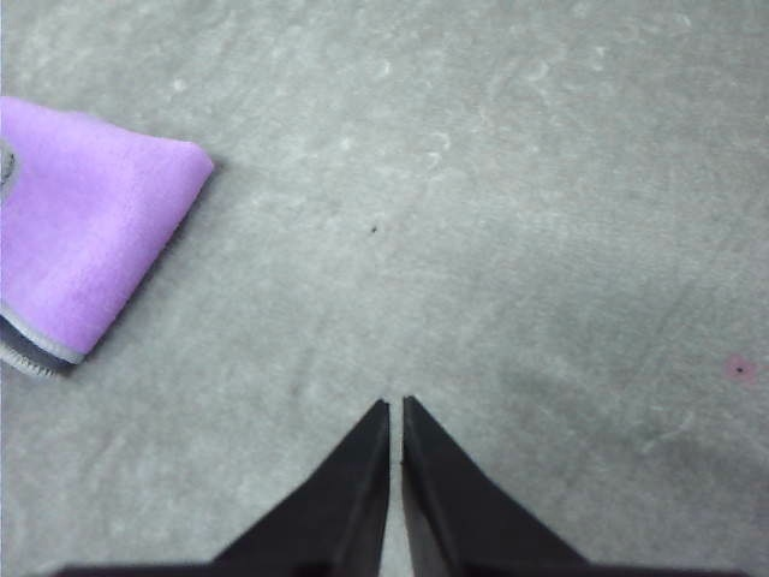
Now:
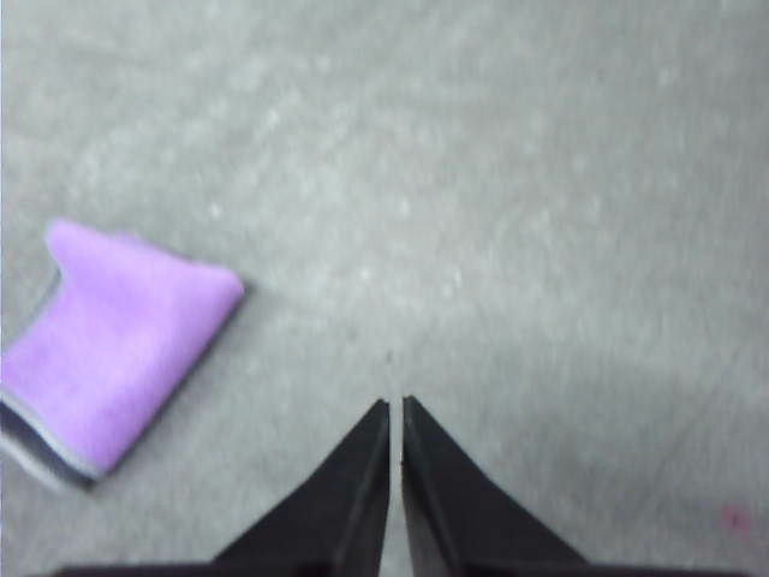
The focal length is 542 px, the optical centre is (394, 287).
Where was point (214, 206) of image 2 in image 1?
[176, 79]
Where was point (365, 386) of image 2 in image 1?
[350, 258]
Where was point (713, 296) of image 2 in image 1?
[724, 145]
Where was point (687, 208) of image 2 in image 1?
[700, 52]
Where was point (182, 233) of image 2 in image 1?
[143, 110]
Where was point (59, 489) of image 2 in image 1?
[36, 375]
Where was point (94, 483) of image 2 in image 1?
[71, 368]
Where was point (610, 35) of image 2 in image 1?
out of view
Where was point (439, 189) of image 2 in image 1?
[424, 45]
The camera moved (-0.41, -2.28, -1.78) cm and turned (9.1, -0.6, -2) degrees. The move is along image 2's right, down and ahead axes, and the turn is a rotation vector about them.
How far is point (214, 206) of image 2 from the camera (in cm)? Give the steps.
In image 1: (176, 79)
Lens distortion: small
With the camera's turn undone = (176, 79) rotated by (-9.1, 0.6, 2) degrees = (198, 167)
Parallax in y = 167 - 206 = -39 px
Pixels from centre = 167 - 287 = -120 px
Depth = (focal length · move down - pixels from centre · move ahead) / parallax = (542 · (-2.28) - (-120) · (-1.78)) / (-39) = (-1235.76 - 213.6) / (-39) = -1449.36 / (-39) = 37.2 cm
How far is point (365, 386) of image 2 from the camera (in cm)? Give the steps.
In image 1: (350, 258)
Lens distortion: small
With the camera's turn undone = (350, 258) rotated by (-9.1, 0.6, 2) degrees = (355, 343)
Parallax in y = 343 - 386 = -43 px
Pixels from centre = 343 - 287 = 56 px
Depth = (focal length · move down - pixels from centre · move ahead) / parallax = (542 · (-2.28) - 56 · (-1.78)) / (-43) = (-1235.76 - (-99.68)) / (-43) = -1136.08 / (-43) = 26.4 cm
